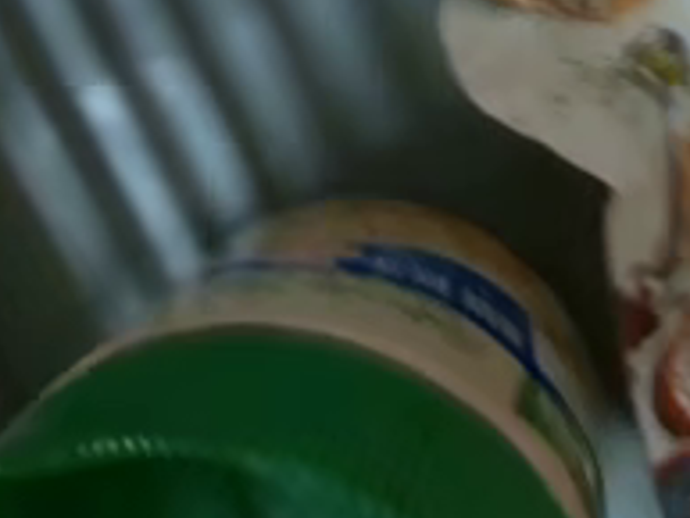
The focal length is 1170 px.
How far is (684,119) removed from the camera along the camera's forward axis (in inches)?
4.67

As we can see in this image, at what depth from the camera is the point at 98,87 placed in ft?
0.539

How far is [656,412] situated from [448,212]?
0.129ft

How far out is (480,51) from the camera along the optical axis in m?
0.122

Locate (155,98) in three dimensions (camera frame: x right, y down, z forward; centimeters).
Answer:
(-2.6, -2.2, 16.3)

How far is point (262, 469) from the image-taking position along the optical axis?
0.288 ft

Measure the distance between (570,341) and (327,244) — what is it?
3.7 cm

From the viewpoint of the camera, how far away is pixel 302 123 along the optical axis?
161mm

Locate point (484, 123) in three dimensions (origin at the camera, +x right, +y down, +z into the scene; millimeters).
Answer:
(19, -18, 156)

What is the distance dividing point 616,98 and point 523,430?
3.6cm

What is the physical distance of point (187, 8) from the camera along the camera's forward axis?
6.26 inches

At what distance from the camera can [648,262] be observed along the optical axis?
130 mm

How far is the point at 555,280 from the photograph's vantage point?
159 mm

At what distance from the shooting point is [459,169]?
0.159 m

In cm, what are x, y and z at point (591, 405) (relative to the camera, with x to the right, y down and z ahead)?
(3.3, 2.0, 15.3)
